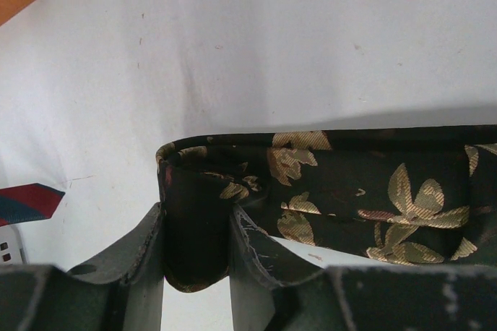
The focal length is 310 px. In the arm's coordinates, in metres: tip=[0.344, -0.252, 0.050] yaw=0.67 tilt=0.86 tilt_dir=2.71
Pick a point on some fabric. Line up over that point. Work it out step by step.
Fabric: pixel (389, 195)
Going straight down, the gripper lands at: (231, 193)
Error right in the picture ≈ 0.080 m
Error up in the picture ≈ 0.009 m
Picture right, in the arm's axes = (cos(yaw), sin(yaw)) = (cos(0.67), sin(0.67)) = (0.784, 0.621)
Picture up, in the arm's axes = (-sin(yaw), cos(yaw)) = (-0.621, 0.784)
Move = error right · picture right + error up · picture up = 0.080 · (0.784, 0.621) + 0.009 · (-0.621, 0.784) = (0.057, 0.057) m
Target = tip + move = (0.344, -0.252) + (0.057, 0.057) = (0.401, -0.195) m
Distance to move = √(0.057² + 0.057²) = 0.081 m
Lined up to begin with (within 0.02 m)? 0.081 ≥ 0.02, so no
